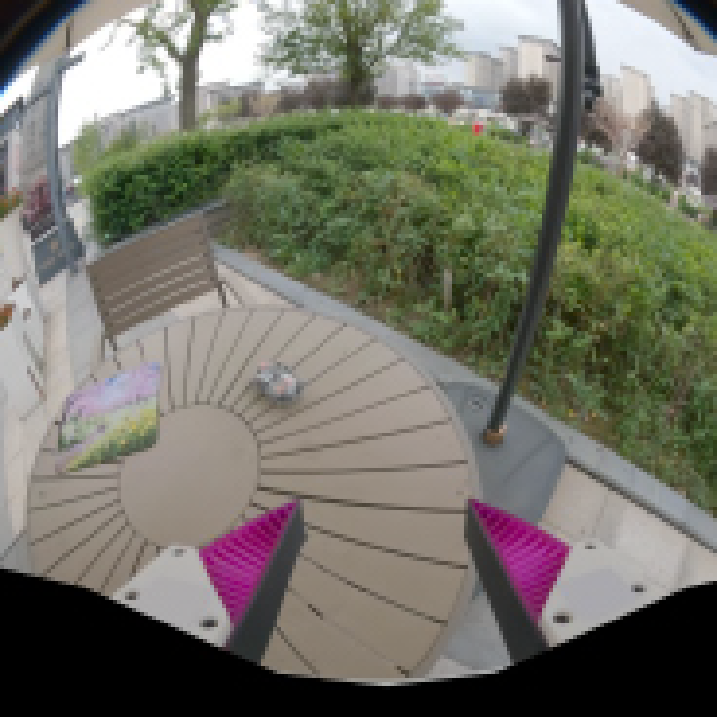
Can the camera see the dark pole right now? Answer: yes
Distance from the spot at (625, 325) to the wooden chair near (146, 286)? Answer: 190.5 centimeters
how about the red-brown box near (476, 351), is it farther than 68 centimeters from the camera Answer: red-brown box not found
